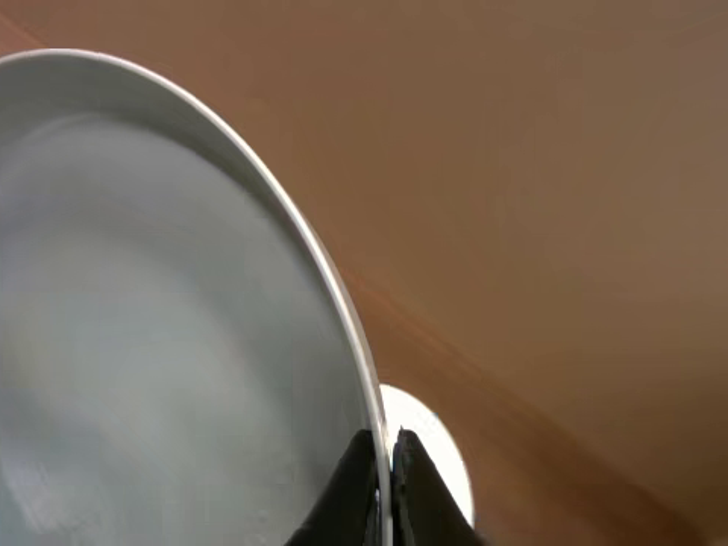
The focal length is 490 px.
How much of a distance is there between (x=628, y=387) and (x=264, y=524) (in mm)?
690

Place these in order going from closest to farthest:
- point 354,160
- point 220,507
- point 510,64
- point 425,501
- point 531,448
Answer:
point 425,501 → point 220,507 → point 510,64 → point 354,160 → point 531,448

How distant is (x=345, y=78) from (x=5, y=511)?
1.494ft

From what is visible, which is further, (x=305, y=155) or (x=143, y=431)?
(x=305, y=155)

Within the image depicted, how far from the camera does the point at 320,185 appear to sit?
0.582 metres

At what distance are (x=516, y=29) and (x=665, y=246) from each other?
0.295 meters

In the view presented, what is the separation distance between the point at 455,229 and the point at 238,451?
49.5 centimetres

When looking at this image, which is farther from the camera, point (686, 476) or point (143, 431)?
point (686, 476)

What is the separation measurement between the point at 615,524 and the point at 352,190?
0.608 meters

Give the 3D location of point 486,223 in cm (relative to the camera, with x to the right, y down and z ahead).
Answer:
(14.3, -5.8, 56.9)

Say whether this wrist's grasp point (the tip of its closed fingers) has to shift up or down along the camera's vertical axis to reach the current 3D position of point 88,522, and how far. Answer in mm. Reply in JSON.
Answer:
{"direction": "down", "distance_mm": 34}

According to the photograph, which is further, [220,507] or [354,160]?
[354,160]

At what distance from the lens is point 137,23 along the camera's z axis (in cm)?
51.5

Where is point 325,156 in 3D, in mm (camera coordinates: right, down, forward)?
(-43, -132, 560)

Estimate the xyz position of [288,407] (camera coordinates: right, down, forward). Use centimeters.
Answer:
(-1.6, 2.9, 10.8)

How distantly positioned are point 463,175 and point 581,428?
1.500 feet

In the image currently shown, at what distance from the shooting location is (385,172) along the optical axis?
0.556 metres

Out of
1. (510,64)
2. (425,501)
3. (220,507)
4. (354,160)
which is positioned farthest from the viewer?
(354,160)

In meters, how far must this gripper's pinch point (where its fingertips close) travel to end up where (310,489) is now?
0.026

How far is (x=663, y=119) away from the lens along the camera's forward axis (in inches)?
18.28

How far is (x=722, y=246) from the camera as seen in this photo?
1.728 feet

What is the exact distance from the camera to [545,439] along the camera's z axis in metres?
0.716

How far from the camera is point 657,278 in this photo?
567 millimetres

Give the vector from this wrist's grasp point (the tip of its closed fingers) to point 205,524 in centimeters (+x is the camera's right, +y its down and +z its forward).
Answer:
(-4.3, 2.8, 2.8)

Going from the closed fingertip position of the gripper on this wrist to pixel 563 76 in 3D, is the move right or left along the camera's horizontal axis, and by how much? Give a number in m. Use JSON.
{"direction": "right", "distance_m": 0.187}

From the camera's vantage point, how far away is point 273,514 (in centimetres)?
11.6

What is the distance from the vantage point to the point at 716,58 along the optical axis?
0.426 m
